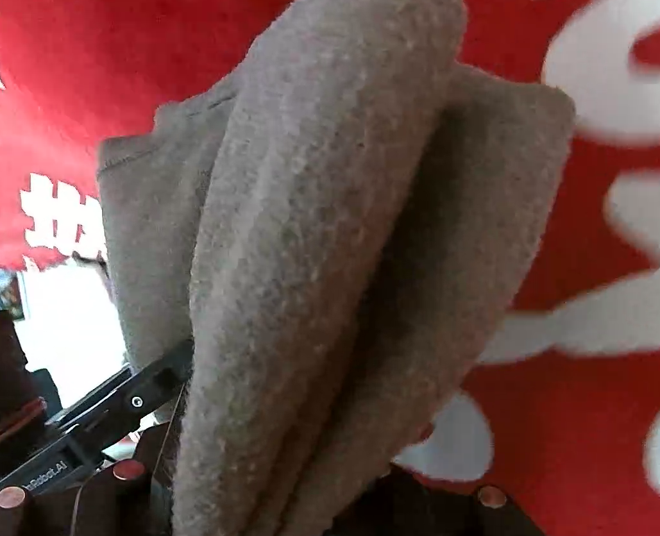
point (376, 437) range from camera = 3.0 in
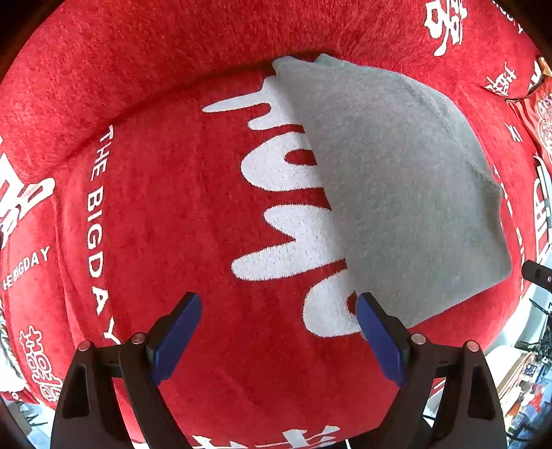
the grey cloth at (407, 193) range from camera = 6.3 in
